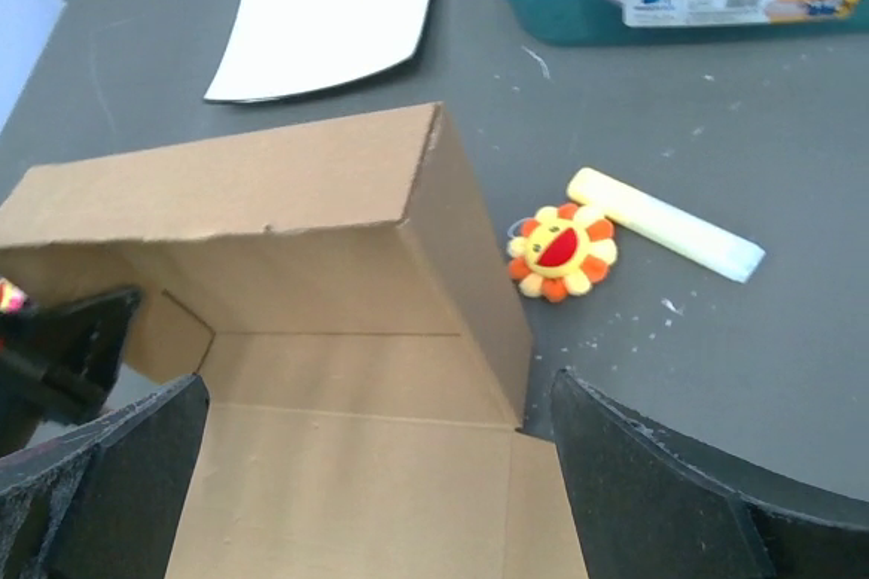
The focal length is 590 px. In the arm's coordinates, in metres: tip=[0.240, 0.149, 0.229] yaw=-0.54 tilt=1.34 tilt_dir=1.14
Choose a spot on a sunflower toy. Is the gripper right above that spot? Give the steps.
Sunflower toy: pixel (563, 250)
Where the gripper would land: (531, 493)
Gap right in the picture ≈ 0.036 m
Gap up in the picture ≈ 0.138 m
Picture right, in the arm's axes = (cos(yaw), sin(yaw)) = (cos(-0.54), sin(-0.54)) = (0.858, -0.514)
Picture up, in the arm's axes = (-sin(yaw), cos(yaw)) = (0.514, 0.858)
Move = gap right × picture right + gap up × picture up = 0.036 × (0.858, -0.514) + 0.138 × (0.514, 0.858) = (0.102, 0.100) m
New position = tip + move = (0.240, 0.149) + (0.102, 0.100) = (0.342, 0.249) m
Distance to move = √(0.102² + 0.100²) = 0.143 m
Lined up (within 0.02 m)? 0.143 ≥ 0.02, so no
